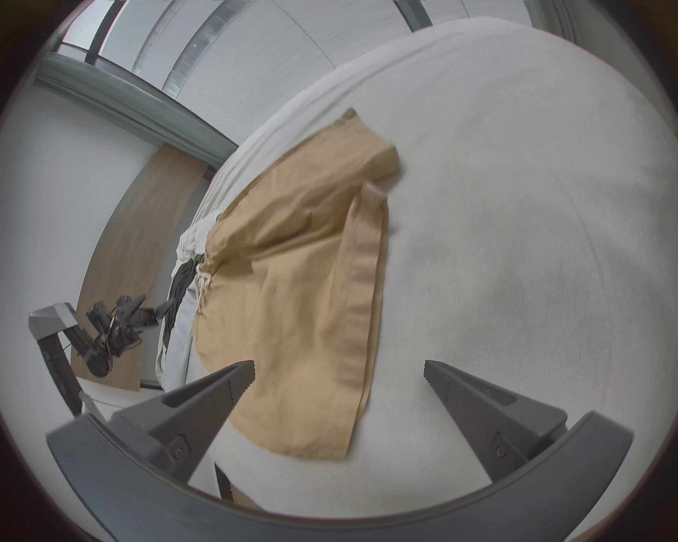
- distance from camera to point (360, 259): 13.8cm
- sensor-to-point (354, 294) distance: 13.4cm
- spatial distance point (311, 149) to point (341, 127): 6.5cm
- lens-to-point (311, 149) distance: 28.7cm
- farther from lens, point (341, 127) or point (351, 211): point (341, 127)
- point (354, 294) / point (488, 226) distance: 10.7cm
